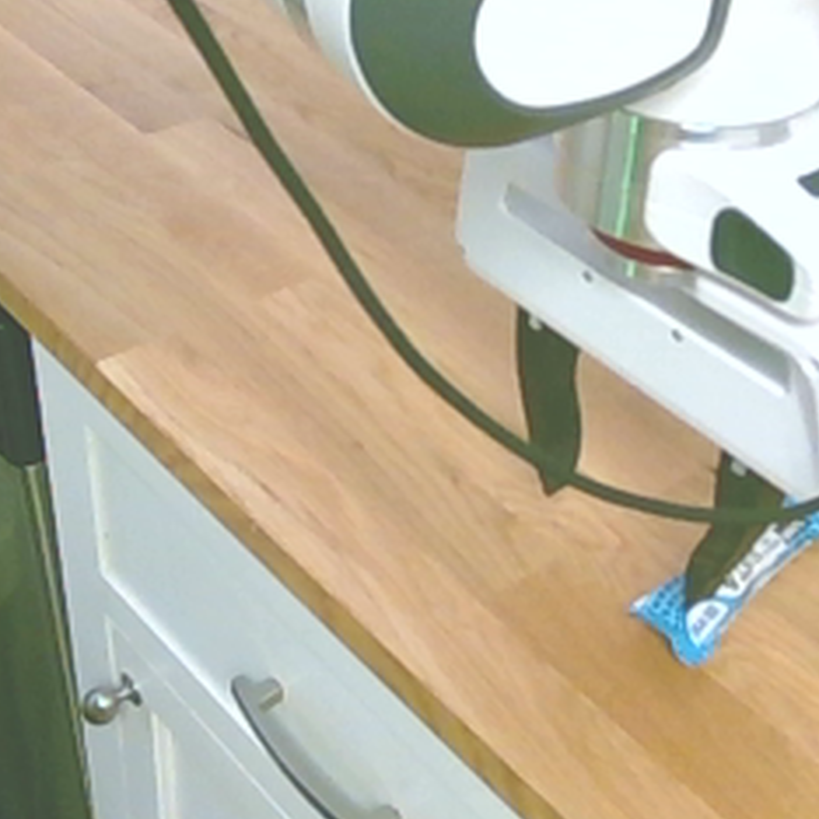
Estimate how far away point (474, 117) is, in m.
0.35
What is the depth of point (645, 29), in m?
0.35
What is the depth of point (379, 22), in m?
0.34
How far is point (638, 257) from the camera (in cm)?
46.2
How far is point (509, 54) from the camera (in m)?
0.34
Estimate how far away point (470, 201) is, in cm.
54.4
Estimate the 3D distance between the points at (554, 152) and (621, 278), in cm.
5.2
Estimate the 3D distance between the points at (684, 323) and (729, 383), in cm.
2.6
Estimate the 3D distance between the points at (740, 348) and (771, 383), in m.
0.02
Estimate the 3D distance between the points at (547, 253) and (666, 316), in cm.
6.1
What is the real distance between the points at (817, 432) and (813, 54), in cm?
12.1
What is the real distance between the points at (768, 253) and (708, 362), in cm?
7.0
